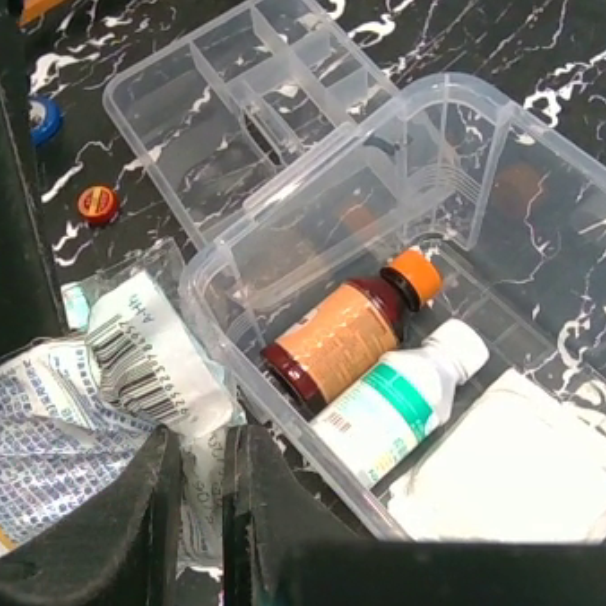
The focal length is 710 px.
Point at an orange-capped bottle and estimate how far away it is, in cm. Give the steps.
Pixel: (355, 325)
Edges: (332, 294), (382, 353)
Apparent span = √((382 - 332)² + (353 - 294)²) = 77 px
Physical span ≈ 3.9 cm
Depth = focal length · physical span / apparent span = 710 · 3.9 / 77 = 36.0 cm
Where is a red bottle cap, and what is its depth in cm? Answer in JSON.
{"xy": [99, 199], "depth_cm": 45.9}
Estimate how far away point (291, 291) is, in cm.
37.3
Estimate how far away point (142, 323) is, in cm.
13.1
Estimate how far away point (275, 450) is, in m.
0.125
